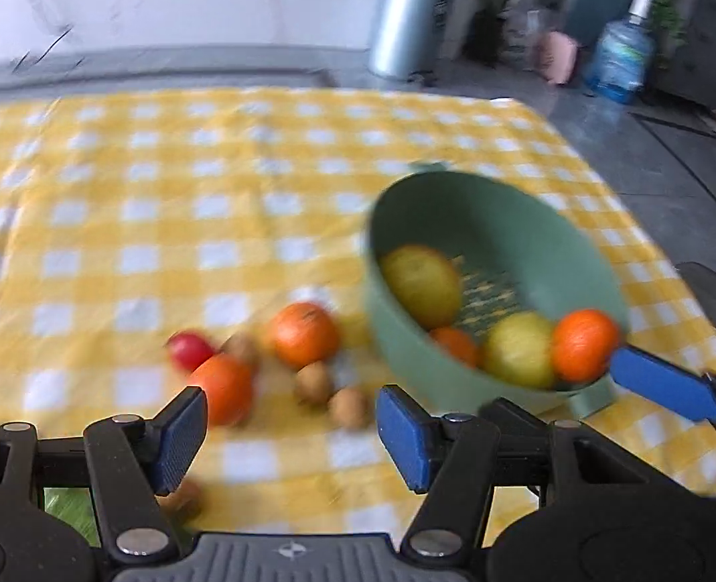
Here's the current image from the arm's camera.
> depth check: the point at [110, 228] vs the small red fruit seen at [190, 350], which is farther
The point at [110, 228].
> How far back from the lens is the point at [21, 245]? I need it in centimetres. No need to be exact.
33 cm.
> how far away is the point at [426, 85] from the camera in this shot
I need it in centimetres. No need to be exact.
165 cm.
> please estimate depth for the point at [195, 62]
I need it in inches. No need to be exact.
57 in.
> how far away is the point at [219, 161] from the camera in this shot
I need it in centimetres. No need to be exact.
45 cm.
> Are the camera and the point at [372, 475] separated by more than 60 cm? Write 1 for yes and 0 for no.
0
